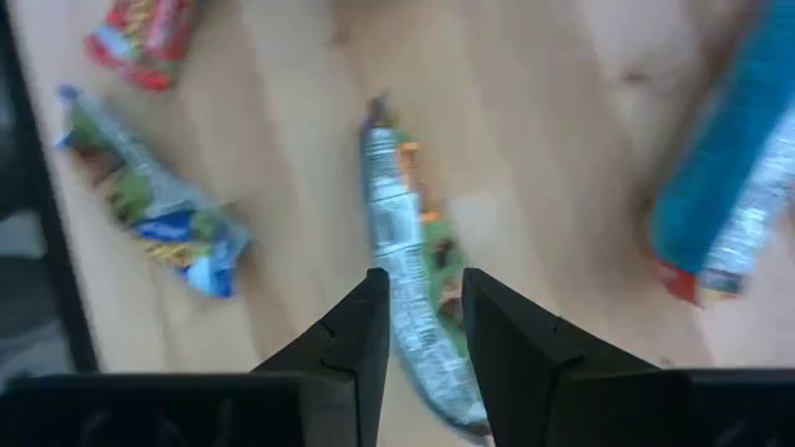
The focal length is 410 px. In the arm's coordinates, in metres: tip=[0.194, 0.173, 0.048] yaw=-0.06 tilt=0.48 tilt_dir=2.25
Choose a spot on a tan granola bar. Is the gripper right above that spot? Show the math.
Tan granola bar: at (410, 304)
Spot straight below the gripper: (468, 265)
Offset right in the image ≈ -0.017 m
Offset up in the image ≈ -0.012 m
Image right, in the arm's axes = (cos(yaw), sin(yaw)) = (cos(-0.06), sin(-0.06)) = (0.998, -0.060)
Image up, in the arm's axes = (-sin(yaw), cos(yaw)) = (0.060, 0.998)
Move = offset right · image right + offset up · image up = -0.017 · (0.998, -0.060) + (-0.012) · (0.060, 0.998) = (-0.018, -0.011) m
Goal = tip + move = (0.194, 0.173) + (-0.018, -0.011) = (0.176, 0.162) m
Distance to move = √((-0.018)² + (-0.011)²) = 0.021 m
Lined up (within 0.02 m)? 0.021 ≥ 0.02, so no
